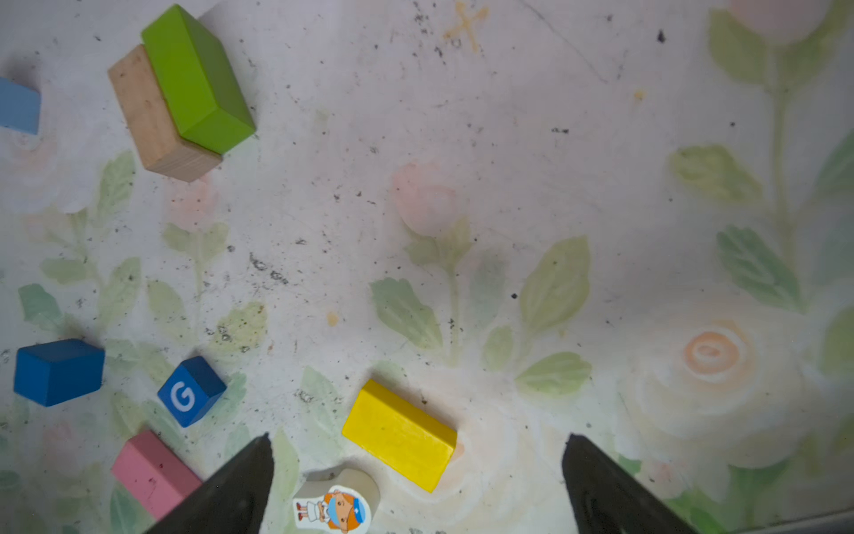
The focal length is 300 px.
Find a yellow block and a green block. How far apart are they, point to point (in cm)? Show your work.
Yellow block: at (387, 425), depth ≈ 16.8 cm
Green block: at (197, 80), depth ≈ 16.0 cm
Difference across the image ≈ 20.3 cm
Depth difference = 16.8 − 16.0 = 0.8 cm
Distance = √(difference across the image² + depth difference²) = √(20.3² + 0.8²) = 20.3 cm
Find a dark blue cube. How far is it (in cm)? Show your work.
Pixel: (194, 386)
Edge pixels: (175, 371), (207, 410)
Size in the image = √((207 − 175)² + (410 − 371)²) = 50 px
True size ≈ 3.2 cm
Depth = focal length × true size / size in the image = 300 × 3.2 / 50 = 19.2 cm
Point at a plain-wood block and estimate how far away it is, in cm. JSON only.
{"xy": [170, 156], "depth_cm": 17.2}
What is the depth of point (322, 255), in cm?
18.6
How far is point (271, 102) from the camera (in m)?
0.19
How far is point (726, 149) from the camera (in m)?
0.14
